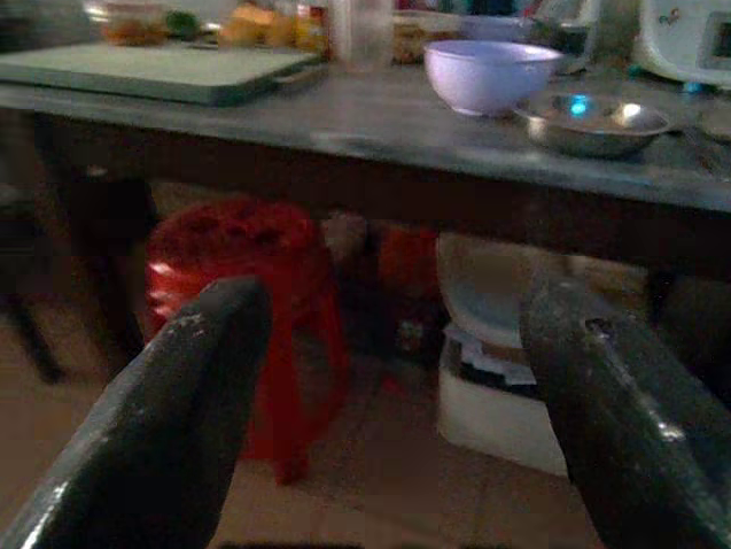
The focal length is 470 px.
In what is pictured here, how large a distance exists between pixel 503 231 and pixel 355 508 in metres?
0.623

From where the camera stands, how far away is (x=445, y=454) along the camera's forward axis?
908mm

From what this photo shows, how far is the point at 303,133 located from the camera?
1.475 feet

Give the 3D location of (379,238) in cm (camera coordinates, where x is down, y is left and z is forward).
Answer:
(-7.4, -2.8, 95.4)

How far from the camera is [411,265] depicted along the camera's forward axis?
95.4 centimetres

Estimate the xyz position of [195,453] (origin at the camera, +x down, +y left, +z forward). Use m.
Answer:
(0.024, 0.023, 0.063)

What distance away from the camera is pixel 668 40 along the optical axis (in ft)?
2.197

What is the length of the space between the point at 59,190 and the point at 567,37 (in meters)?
0.778

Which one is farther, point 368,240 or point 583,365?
point 368,240

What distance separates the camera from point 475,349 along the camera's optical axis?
0.839 m

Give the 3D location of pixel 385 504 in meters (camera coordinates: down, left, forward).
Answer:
(0.417, -0.035, 0.838)

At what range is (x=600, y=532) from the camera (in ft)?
0.235

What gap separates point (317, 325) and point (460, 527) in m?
0.467

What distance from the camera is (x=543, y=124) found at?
1.312 ft

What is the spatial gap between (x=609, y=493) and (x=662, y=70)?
2.653 ft

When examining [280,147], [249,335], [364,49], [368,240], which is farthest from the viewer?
[368,240]

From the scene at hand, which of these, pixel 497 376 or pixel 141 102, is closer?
pixel 141 102

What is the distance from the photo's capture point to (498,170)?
406 mm

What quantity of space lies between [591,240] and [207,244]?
52.2cm

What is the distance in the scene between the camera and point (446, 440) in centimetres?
93.3

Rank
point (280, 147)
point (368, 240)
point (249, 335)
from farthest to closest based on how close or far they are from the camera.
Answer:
point (368, 240), point (280, 147), point (249, 335)

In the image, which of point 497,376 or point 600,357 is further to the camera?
point 497,376
